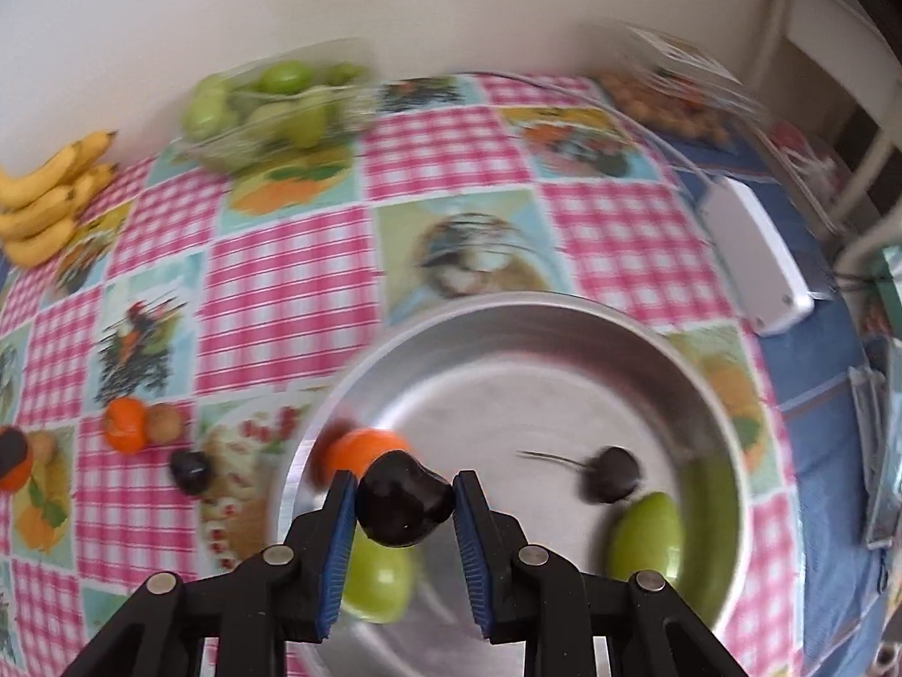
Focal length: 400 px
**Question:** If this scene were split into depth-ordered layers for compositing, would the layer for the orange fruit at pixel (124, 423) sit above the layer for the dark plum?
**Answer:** no

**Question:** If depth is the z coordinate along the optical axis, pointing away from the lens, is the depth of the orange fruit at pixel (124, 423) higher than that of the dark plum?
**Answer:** yes

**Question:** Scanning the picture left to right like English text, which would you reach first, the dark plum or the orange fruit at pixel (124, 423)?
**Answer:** the orange fruit

